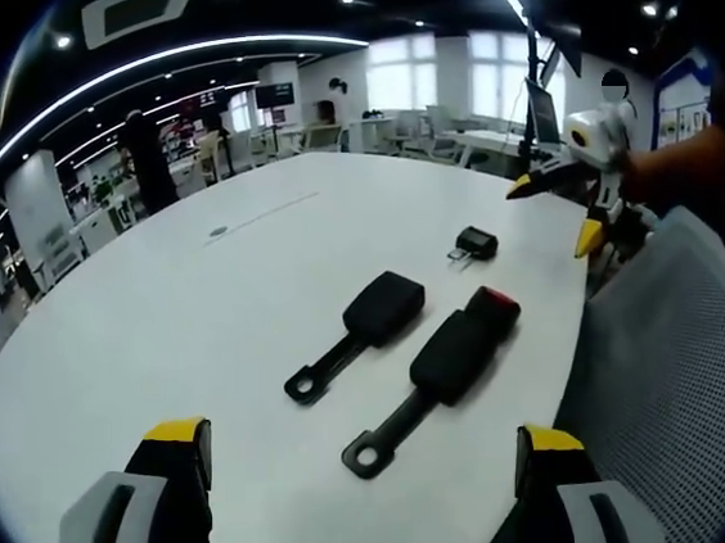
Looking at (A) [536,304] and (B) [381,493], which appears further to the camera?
(A) [536,304]

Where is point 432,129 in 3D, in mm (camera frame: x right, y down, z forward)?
(929, -1929, 3237)

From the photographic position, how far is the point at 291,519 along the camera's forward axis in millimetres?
120

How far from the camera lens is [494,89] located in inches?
119.31

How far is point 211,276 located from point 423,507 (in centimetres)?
37.9

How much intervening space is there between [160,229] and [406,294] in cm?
66.8

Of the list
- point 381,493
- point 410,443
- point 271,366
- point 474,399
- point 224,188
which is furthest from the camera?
point 224,188

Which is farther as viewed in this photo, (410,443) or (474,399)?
(474,399)

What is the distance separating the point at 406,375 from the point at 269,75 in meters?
6.627

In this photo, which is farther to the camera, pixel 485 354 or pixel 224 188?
pixel 224 188

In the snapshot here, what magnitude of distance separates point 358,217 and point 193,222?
400 mm

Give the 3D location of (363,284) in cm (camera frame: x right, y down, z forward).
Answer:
(0.1, 1.5, 31.6)

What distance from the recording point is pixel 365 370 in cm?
22.1

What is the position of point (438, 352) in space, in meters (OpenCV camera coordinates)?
(0.059, 0.061, 0.197)

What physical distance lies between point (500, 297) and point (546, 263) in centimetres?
16.8

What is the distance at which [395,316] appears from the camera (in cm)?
24.0

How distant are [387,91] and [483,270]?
4.772 m

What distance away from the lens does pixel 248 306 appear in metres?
0.298

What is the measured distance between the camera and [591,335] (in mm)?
226

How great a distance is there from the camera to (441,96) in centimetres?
351.3

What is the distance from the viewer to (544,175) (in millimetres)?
303

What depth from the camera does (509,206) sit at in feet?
1.648

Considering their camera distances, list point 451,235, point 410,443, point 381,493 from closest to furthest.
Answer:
1. point 381,493
2. point 410,443
3. point 451,235
